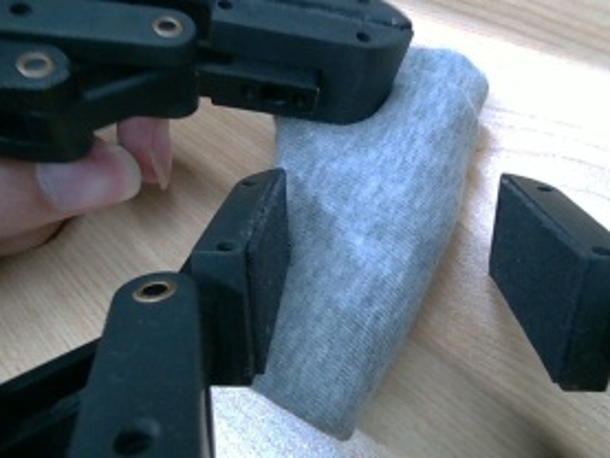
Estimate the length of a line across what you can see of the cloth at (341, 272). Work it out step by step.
True size ≈ 5.9 cm
Opposite edges: (306, 422), (381, 109)
Size in pixels = √((381 − 306)² + (422 − 109)²) = 322 px
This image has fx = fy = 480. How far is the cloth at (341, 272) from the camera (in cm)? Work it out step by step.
Distance from the camera = focal length × true size / size in pixels = 480 × 5.9 / 322 = 8.8 cm
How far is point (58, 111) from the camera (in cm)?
7.7
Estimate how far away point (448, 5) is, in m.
0.15
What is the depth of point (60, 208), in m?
0.10
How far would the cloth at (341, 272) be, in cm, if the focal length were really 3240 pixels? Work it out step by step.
Distance from the camera = focal length × true size / size in pixels = 3240 × 5.9 / 322 = 59.4 cm
